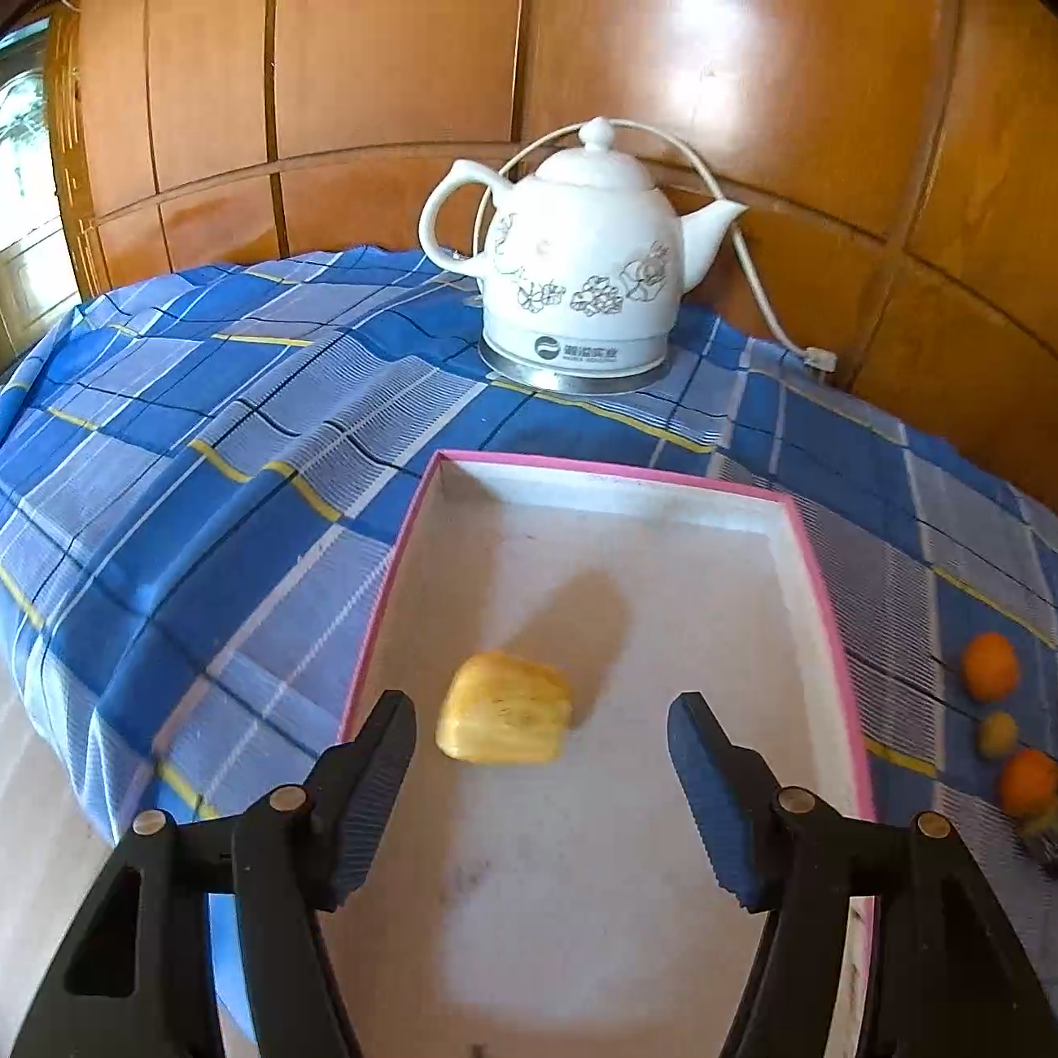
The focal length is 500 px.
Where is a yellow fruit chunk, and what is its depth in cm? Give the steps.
Pixel: (505, 706)
Endpoints: (445, 694), (566, 732)
Size in pixels = √((566 - 445)² + (732 - 694)²) = 127 px
Real size ≈ 4.3 cm
Depth = focal length × real size / size in pixels = 500 × 4.3 / 127 = 16.9 cm
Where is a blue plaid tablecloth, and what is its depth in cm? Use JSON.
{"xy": [219, 456], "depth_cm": 26.3}
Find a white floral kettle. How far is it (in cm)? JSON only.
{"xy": [585, 261], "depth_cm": 26.8}
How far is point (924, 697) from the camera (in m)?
0.205
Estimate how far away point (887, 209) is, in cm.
27.9
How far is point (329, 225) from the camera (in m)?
0.516
